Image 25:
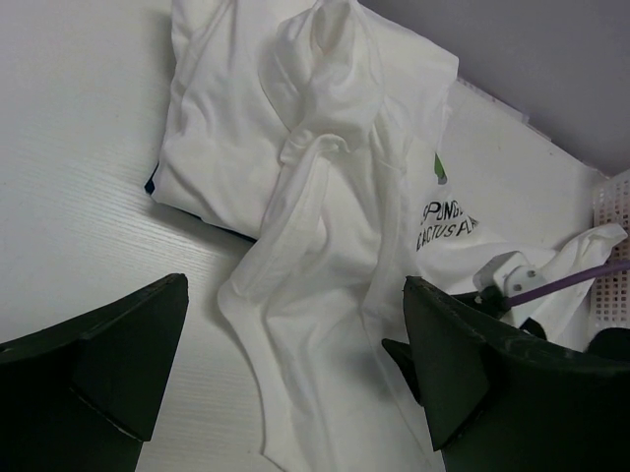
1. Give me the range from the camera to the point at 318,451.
From the viewpoint of this photo, the point at 318,451 is 40.0 centimeters away.
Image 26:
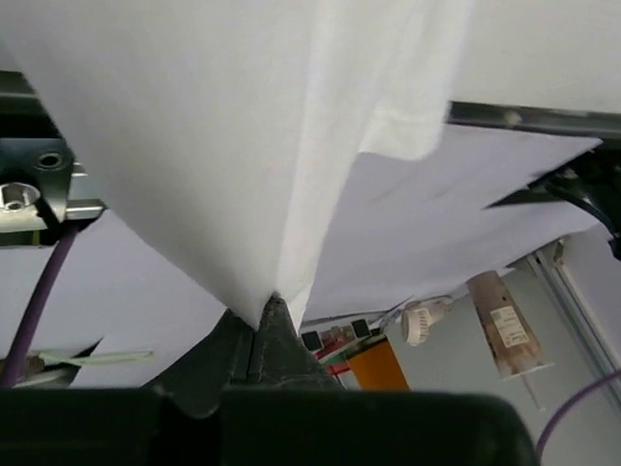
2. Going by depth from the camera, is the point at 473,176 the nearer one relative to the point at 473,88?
no
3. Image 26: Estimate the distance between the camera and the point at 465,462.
The estimated depth of the point at 465,462 from the camera is 3.1 centimeters.
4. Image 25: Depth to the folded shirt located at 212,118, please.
The folded shirt located at 212,118 appears at a camera distance of 30.9 centimeters.
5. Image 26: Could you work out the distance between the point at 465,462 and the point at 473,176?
A string stretched from the point at 465,462 to the point at 473,176 would measure 37.8 centimeters.
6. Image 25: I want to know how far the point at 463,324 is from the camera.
In camera coordinates, the point at 463,324 has a depth of 9.4 centimeters.
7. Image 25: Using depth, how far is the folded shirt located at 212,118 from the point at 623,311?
The straight-line distance between the folded shirt located at 212,118 and the point at 623,311 is 66.3 centimeters.
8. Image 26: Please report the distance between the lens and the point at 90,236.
The z-distance from the camera to the point at 90,236 is 26.3 centimeters.
